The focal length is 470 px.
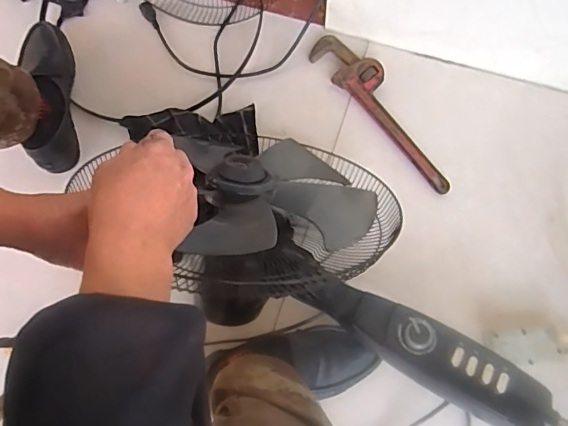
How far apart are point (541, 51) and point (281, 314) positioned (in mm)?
587

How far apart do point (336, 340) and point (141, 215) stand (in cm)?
42.5

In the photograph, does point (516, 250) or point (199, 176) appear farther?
point (516, 250)

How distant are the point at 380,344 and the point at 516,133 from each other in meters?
0.442

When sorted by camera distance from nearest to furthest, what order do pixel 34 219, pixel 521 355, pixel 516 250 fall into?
pixel 34 219
pixel 521 355
pixel 516 250

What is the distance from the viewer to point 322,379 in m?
0.650

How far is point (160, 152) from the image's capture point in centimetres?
34.9

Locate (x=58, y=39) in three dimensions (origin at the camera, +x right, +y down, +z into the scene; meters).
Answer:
(-0.387, -0.299, 0.808)

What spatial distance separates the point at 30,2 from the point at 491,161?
884mm

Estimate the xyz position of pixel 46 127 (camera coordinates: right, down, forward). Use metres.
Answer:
(-0.365, -0.132, 0.720)

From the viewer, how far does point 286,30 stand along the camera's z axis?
0.873 metres

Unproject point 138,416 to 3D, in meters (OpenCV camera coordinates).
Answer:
(-0.075, 0.104, 0.241)

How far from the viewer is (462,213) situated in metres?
0.750

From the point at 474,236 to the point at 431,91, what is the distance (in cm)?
26.3

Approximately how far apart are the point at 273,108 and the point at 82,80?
343 millimetres

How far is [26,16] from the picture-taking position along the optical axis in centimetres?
89.8

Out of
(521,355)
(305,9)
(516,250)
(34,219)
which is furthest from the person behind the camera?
(305,9)

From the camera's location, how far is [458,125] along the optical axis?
2.612 feet

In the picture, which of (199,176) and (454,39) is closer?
(199,176)

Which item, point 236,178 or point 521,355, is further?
point 521,355

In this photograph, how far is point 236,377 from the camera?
0.528 metres

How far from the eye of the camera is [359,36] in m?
0.848

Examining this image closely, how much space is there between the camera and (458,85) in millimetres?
820
